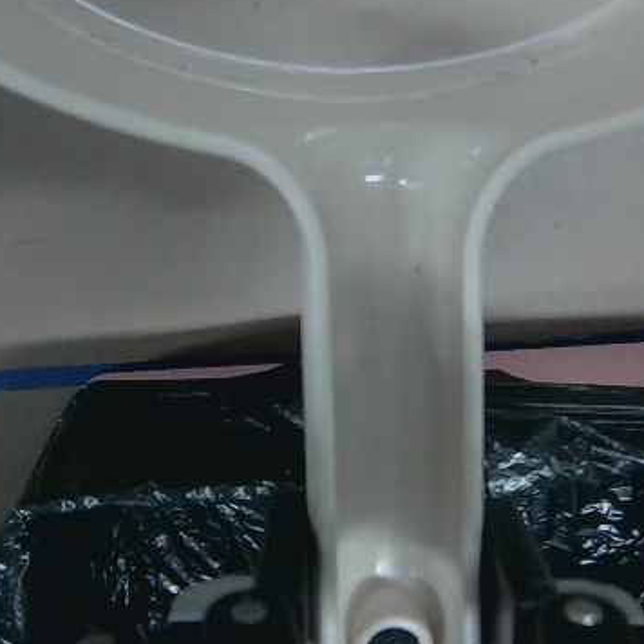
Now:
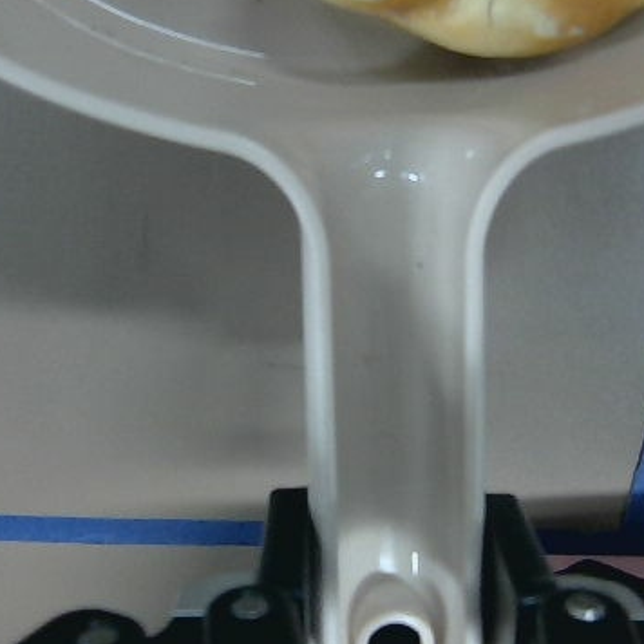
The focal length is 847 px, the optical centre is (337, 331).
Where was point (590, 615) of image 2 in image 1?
on the gripper
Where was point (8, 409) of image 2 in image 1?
out of view
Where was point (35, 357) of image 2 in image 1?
out of view
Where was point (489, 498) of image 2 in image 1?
on the gripper
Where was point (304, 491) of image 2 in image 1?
on the gripper
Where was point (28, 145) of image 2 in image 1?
out of view
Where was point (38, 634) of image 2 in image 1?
on the gripper
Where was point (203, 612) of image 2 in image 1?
on the gripper
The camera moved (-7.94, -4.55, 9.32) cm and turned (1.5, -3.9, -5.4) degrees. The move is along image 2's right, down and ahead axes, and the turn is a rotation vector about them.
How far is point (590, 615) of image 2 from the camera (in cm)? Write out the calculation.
Match in image 1: it moves with the camera, so can't triangulate
Estimated depth ≈ 10.7 cm
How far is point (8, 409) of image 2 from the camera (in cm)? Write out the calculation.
Match in image 1: out of view, so can't triangulate
Estimated depth ≈ 24.8 cm
